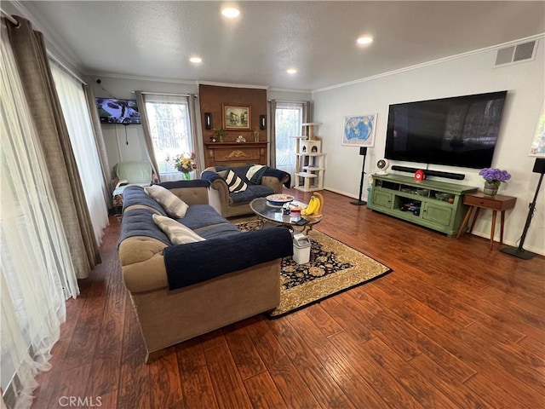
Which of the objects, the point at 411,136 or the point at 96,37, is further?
the point at 411,136

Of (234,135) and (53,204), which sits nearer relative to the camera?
(53,204)

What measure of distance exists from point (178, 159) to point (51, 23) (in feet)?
7.76

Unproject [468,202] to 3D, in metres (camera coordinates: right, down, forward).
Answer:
(2.57, -0.03, 3.15)

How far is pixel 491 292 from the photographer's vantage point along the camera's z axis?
2.23 metres

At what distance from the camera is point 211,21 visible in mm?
2363

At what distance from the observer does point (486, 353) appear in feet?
5.30

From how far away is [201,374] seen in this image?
1470 millimetres

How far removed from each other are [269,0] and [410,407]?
9.64ft

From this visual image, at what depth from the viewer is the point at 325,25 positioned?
2.42m

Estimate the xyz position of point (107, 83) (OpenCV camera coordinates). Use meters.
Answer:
(-3.13, -2.29, 4.58)

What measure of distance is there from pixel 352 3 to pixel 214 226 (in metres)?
2.36

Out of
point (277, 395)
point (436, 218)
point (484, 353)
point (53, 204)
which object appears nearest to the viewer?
point (277, 395)

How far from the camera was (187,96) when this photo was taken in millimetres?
5148

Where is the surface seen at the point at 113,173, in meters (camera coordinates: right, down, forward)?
(-3.23, -0.63, 4.89)

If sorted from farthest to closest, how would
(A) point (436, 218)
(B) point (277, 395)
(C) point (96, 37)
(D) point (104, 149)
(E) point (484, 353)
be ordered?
1. (D) point (104, 149)
2. (A) point (436, 218)
3. (C) point (96, 37)
4. (E) point (484, 353)
5. (B) point (277, 395)

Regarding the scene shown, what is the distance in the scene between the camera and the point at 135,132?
195 inches

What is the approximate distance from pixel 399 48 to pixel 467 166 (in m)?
1.87

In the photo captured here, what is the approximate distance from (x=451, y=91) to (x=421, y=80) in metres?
0.55

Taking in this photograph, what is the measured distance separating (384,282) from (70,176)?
3115mm

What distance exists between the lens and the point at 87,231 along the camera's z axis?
7.78 feet

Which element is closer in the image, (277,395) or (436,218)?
(277,395)

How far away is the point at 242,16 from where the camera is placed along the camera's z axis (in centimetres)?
225
